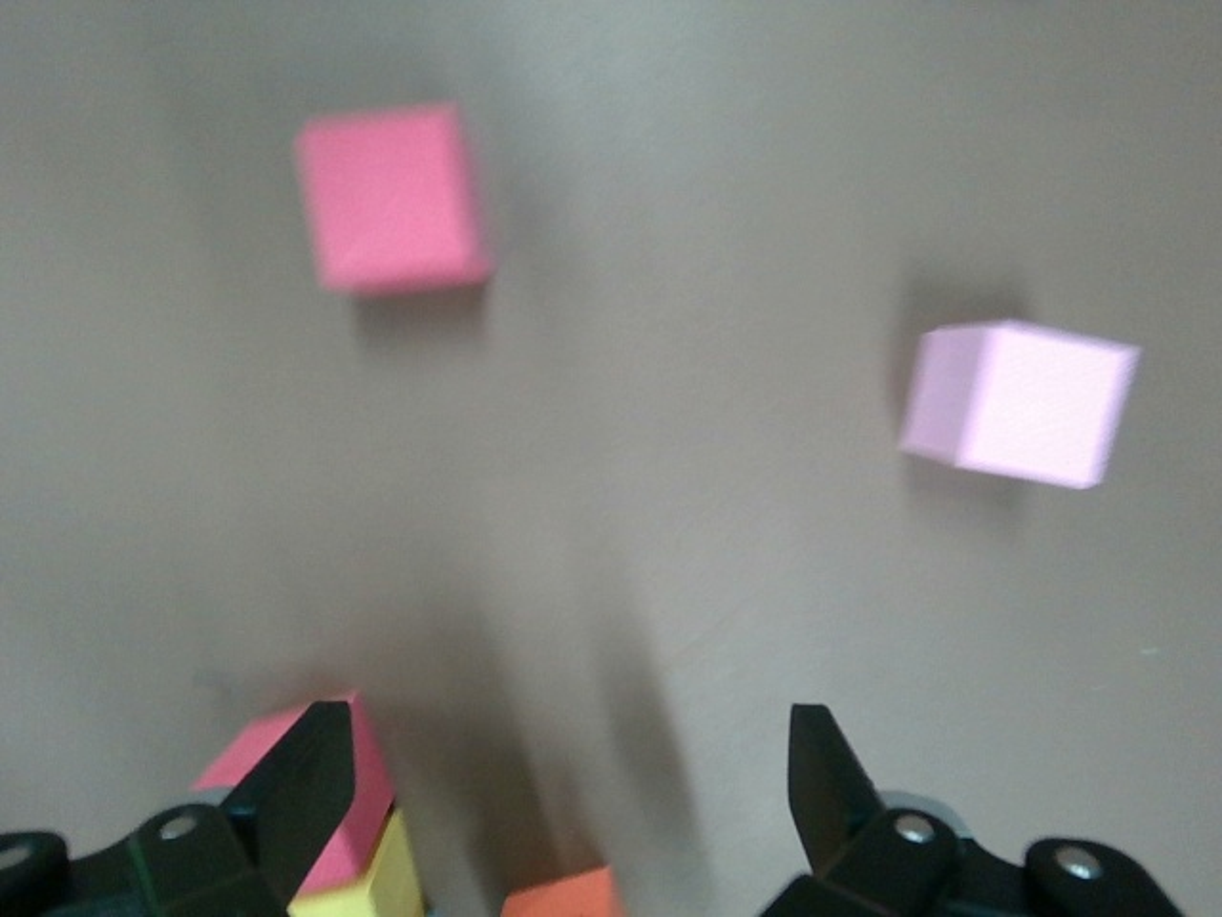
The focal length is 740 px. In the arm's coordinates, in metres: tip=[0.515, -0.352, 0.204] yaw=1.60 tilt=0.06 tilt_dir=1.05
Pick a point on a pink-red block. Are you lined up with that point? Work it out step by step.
Pink-red block: pixel (346, 854)
Spot straight below the gripper: (575, 541)
Offset right in the picture ≈ -0.107 m
Offset up in the picture ≈ -0.130 m
Picture right, in the arm's axes = (cos(yaw), sin(yaw)) = (cos(1.60), sin(1.60)) = (-0.029, 1.000)
Picture up, in the arm's axes = (-sin(yaw), cos(yaw)) = (-1.000, -0.029)
Move = offset right · picture right + offset up · picture up = -0.107 · (-0.029, 1.000) + (-0.130) · (-1.000, -0.029) = (0.133, -0.103) m
Target = tip + move = (0.515, -0.352) + (0.133, -0.103) = (0.648, -0.455) m
Length of the move = √(0.133² + (-0.103)²) = 0.168 m
Lined up (within 0.02 m)? 0.168 ≥ 0.02, so no
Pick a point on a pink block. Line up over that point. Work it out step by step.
Pink block: pixel (1016, 400)
Spot straight below the gripper: (575, 541)
Offset right in the picture ≈ 0.186 m
Offset up in the picture ≈ 0.070 m
Picture right, in the arm's axes = (cos(yaw), sin(yaw)) = (cos(1.60), sin(1.60)) = (-0.029, 1.000)
Picture up, in the arm's axes = (-sin(yaw), cos(yaw)) = (-1.000, -0.029)
Move = offset right · picture right + offset up · picture up = 0.186 · (-0.029, 1.000) + 0.070 · (-1.000, -0.029) = (-0.075, 0.184) m
Target = tip + move = (0.515, -0.352) + (-0.075, 0.184) = (0.440, -0.168) m
Length of the move = √((-0.075)² + 0.184²) = 0.199 m
Lined up already (within 0.02 m)? 0.199 ≥ 0.02, so no
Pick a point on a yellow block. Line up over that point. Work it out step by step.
Yellow block: pixel (388, 889)
Spot straight below the gripper: (575, 541)
Offset right in the picture ≈ -0.095 m
Offset up in the picture ≈ -0.164 m
Picture right, in the arm's axes = (cos(yaw), sin(yaw)) = (cos(1.60), sin(1.60)) = (-0.029, 1.000)
Picture up, in the arm's axes = (-sin(yaw), cos(yaw)) = (-1.000, -0.029)
Move = offset right · picture right + offset up · picture up = -0.095 · (-0.029, 1.000) + (-0.164) · (-1.000, -0.029) = (0.167, -0.090) m
Target = tip + move = (0.515, -0.352) + (0.167, -0.090) = (0.682, -0.442) m
Length of the move = √(0.167² + (-0.090)²) = 0.190 m
Lined up already (within 0.02 m)? 0.190 ≥ 0.02, so no
